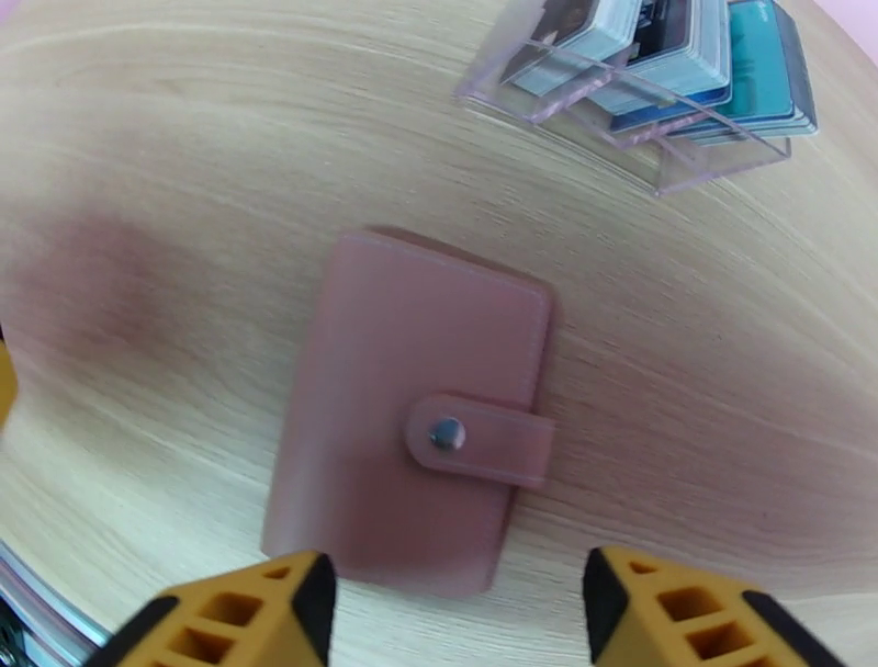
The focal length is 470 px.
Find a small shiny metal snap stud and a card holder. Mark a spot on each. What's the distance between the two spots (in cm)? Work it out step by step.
Small shiny metal snap stud: pixel (446, 433), depth: about 13.4 cm
Card holder: pixel (413, 439), depth: about 13.3 cm
Gap in the image plane: about 1.0 cm
Depth gap = 13.4 - 13.3 = 0.1 cm
Straight-line distance = sqrt(gap in the image plane^2 + depth gap^2) = sqrt(1.0^2 + 0.1^2) = 1.0 cm
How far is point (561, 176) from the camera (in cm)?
17.0
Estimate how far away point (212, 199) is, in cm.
15.1
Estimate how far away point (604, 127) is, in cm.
17.2
